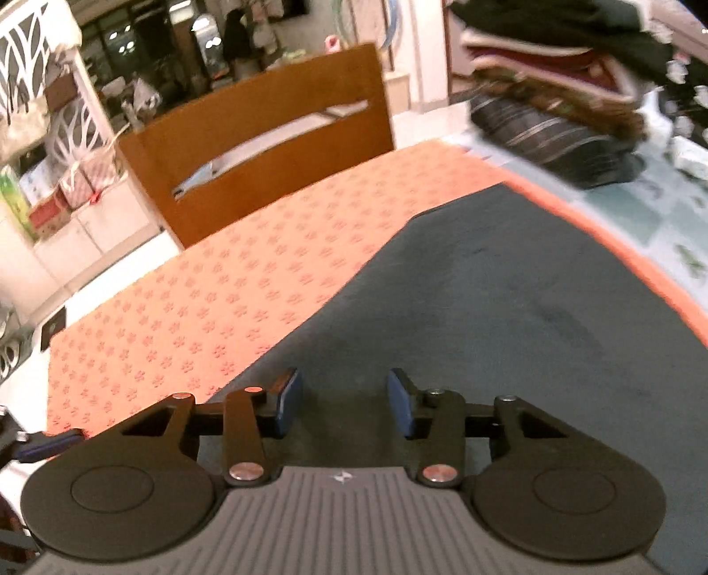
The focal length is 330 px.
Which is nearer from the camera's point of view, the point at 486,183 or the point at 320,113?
the point at 486,183

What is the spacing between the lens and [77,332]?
286mm

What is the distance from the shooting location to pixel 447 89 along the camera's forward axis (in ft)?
7.710

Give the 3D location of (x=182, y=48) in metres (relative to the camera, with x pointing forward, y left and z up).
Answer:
(2.955, 2.141, 3.242)

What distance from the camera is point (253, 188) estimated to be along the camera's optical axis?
1.535ft

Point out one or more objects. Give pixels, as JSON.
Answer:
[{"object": "wooden chair", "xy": [266, 133]}]

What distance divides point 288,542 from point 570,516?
1.85 inches

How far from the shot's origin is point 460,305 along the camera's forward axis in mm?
202

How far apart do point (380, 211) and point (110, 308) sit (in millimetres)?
311

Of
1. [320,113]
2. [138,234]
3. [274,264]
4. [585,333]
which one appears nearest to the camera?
[585,333]

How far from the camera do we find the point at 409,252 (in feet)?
0.761

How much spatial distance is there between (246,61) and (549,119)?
4.514 metres

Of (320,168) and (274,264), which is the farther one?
(320,168)

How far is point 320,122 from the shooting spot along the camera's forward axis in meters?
0.476

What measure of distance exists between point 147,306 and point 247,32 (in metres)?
4.428

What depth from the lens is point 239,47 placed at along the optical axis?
3.176m

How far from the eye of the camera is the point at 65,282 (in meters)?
1.534

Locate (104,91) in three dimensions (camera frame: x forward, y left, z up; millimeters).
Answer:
(1925, 2202, 1882)
